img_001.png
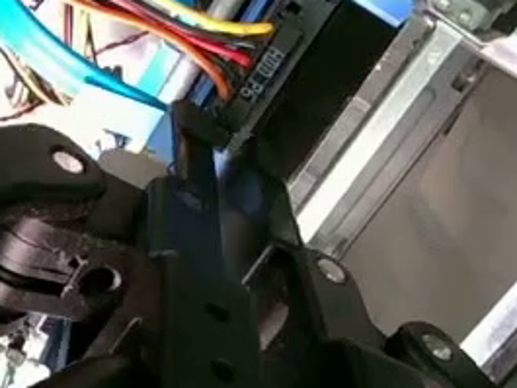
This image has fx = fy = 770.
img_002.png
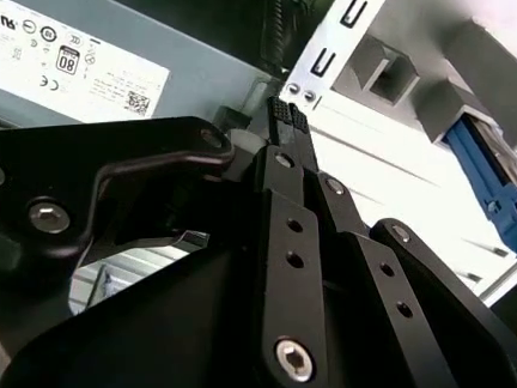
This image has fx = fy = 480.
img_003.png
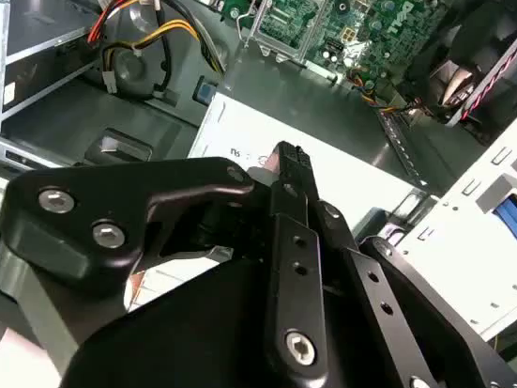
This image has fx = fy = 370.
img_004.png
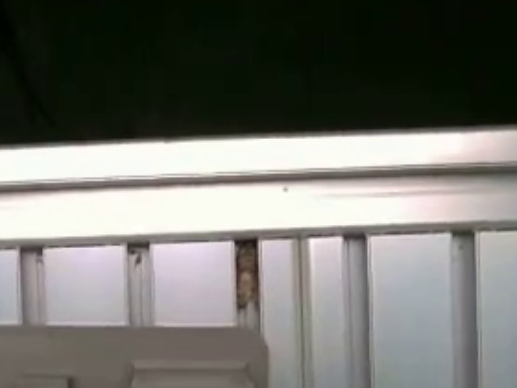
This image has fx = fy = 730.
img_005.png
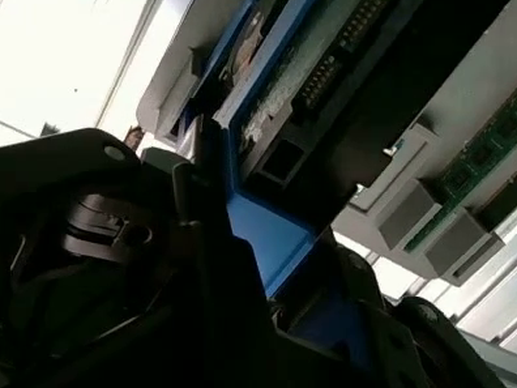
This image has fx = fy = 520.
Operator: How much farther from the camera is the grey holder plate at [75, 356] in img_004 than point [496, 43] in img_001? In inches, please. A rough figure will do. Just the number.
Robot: 4
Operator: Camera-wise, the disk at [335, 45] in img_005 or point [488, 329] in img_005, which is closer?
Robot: disk at [335, 45] in img_005
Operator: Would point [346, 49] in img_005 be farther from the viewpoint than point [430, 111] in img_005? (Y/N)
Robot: N
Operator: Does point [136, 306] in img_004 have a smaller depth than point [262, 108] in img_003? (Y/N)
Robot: N
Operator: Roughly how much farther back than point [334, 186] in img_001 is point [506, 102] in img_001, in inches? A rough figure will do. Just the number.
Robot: 4
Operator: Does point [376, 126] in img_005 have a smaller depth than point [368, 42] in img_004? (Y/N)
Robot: Y
